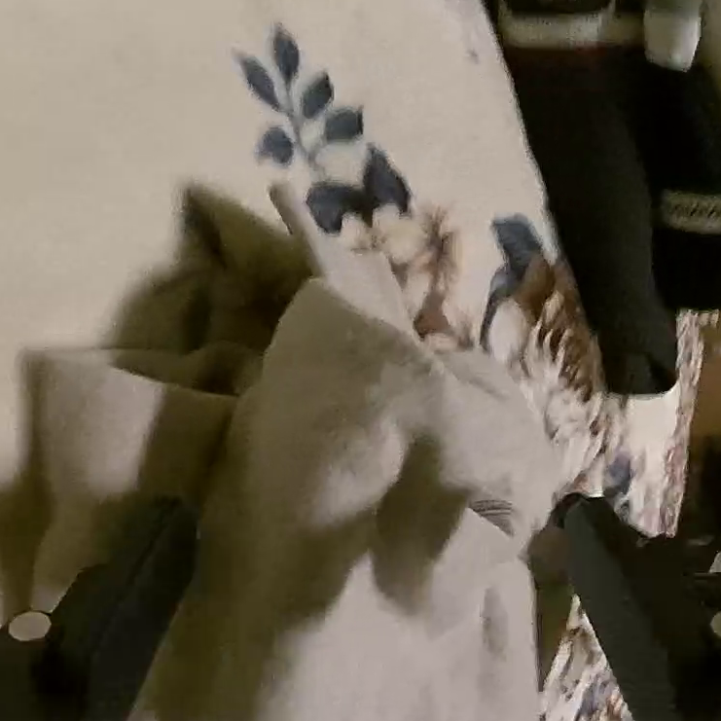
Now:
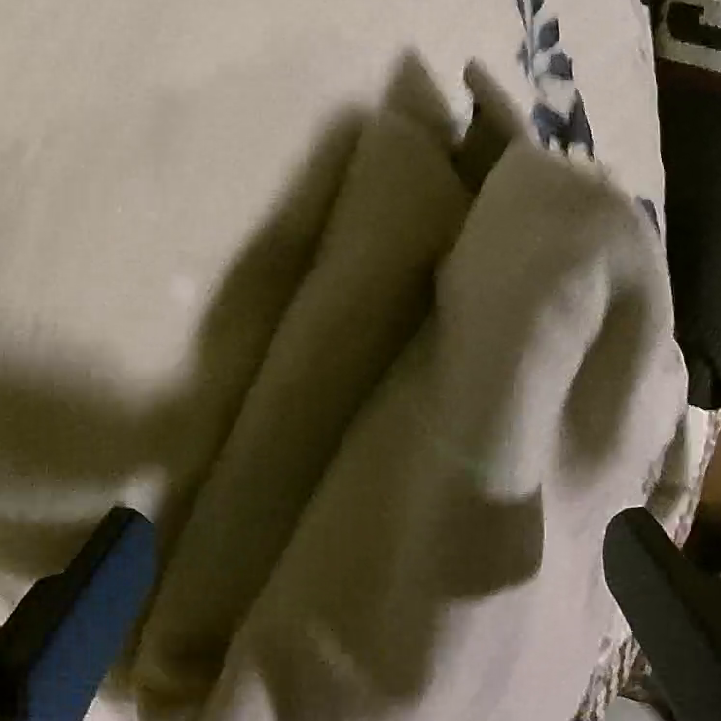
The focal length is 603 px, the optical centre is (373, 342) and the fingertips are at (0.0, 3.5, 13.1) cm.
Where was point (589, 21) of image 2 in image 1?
[380, 53]
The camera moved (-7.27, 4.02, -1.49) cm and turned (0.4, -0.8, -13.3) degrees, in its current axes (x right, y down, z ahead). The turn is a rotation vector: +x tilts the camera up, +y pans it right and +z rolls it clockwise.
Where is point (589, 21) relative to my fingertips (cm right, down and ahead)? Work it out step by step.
In image 1: (380, 53)
Lens distortion: too large to triangulate
Estimated depth ~ 25.8 cm
Right of the camera ~ 10.9 cm
Down from the camera ~ -16.2 cm
From the fingertips = (right, down, depth) - fingertips = (10.9, -16.2, 25.8) - (0.0, 3.5, 13.1) = (10.9, -19.7, 12.7) cm
Is that point where the fingertips would close? no
